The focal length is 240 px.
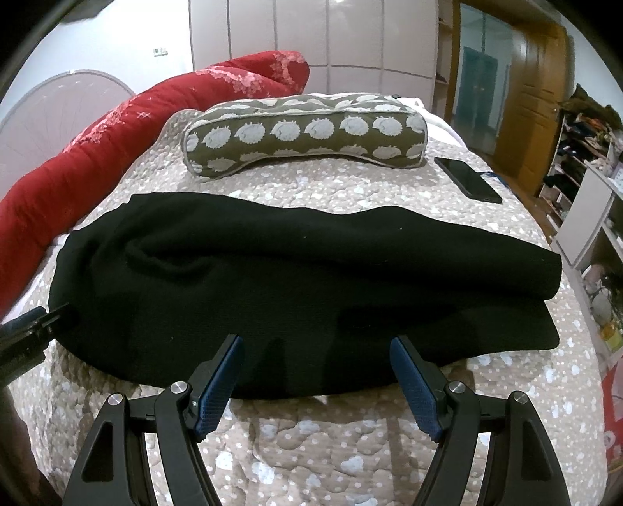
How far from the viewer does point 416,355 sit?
0.093 metres

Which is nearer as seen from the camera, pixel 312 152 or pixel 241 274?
pixel 241 274

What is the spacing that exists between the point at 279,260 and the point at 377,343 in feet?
0.300

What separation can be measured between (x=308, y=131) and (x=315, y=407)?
329mm

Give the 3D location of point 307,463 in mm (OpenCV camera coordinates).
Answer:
(-3, 106, 105)

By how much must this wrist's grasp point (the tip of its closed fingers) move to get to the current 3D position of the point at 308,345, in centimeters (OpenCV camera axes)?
(-0.4, 0.7, 1.7)

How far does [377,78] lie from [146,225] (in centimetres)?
201.3

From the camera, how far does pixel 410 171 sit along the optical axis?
339 millimetres

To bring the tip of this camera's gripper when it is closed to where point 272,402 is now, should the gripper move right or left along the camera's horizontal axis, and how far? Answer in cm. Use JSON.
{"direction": "left", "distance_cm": 2.6}

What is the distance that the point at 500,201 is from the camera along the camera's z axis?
0.284 metres

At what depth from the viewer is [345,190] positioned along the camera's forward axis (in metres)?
0.289

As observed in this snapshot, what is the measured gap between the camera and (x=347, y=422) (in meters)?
0.122

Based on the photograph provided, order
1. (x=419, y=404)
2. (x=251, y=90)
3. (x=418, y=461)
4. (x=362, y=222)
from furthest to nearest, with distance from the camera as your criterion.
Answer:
1. (x=251, y=90)
2. (x=362, y=222)
3. (x=418, y=461)
4. (x=419, y=404)

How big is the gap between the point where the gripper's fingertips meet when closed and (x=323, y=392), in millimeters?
33

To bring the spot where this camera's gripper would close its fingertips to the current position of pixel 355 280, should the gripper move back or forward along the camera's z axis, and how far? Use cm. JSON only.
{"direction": "forward", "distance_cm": 3.8}

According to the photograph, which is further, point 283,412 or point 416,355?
point 283,412

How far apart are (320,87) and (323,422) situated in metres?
2.136

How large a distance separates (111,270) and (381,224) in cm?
27.2

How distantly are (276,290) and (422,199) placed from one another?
0.227 meters

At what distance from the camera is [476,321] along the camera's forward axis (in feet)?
0.474

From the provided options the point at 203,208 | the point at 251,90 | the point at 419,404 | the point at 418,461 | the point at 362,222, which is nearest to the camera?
the point at 419,404

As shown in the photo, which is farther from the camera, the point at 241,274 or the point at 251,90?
the point at 251,90

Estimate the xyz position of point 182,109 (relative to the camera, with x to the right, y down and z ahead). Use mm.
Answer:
(-328, -419, 430)

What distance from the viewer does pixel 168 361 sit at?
139 mm

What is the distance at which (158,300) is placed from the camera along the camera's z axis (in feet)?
0.551

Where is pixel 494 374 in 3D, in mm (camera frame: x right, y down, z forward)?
(132, 71, 127)

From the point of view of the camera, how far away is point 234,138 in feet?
0.951
